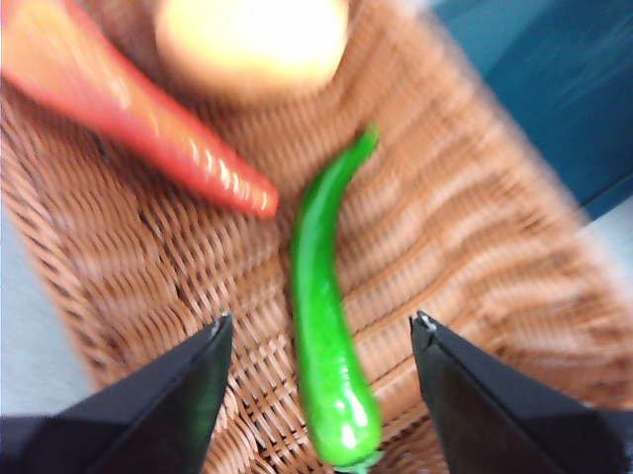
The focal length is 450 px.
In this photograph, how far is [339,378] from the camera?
0.191 metres

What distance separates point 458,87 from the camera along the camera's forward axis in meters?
0.207

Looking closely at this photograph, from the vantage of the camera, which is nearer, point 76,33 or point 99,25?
point 76,33

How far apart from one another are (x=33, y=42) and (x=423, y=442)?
0.798 feet

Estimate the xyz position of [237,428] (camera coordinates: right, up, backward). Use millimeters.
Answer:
(-40, -89, -210)

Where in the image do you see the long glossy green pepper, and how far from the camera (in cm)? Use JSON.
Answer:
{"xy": [326, 327], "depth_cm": 20.1}

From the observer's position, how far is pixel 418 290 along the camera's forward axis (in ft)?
0.765

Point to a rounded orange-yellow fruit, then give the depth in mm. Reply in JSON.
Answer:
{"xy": [252, 40], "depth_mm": 204}

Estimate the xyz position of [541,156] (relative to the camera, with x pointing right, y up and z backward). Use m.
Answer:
(0.126, 0.047, -0.262)

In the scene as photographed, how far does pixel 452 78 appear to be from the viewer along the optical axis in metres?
0.208

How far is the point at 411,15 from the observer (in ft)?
0.710

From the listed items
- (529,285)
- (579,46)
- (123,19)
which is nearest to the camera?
(529,285)

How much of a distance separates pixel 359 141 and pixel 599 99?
0.508 ft

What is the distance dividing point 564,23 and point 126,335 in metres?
0.309

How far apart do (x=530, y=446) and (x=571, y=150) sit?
23.7 centimetres

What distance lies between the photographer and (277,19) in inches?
8.12

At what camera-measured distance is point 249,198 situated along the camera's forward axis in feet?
0.735

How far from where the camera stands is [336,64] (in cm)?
23.5

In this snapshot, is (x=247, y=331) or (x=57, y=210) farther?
(x=247, y=331)
